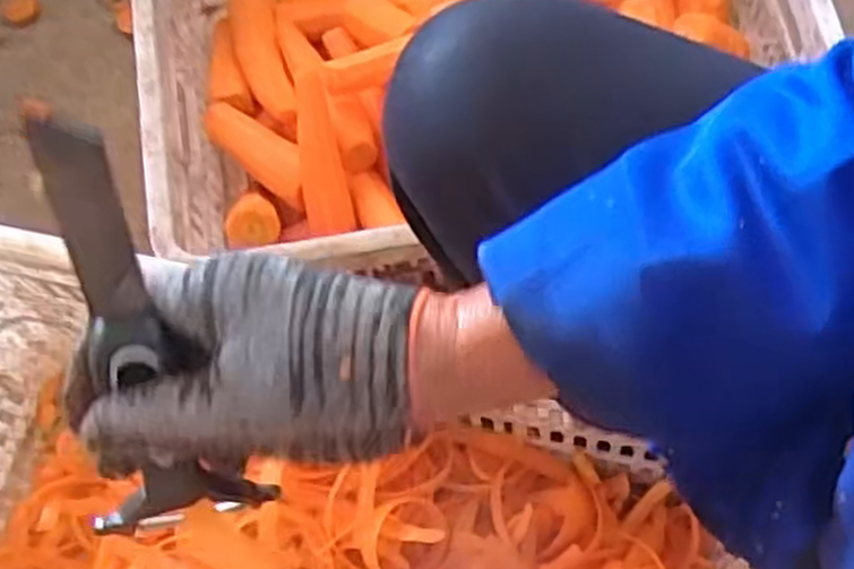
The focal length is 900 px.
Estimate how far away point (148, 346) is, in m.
0.329
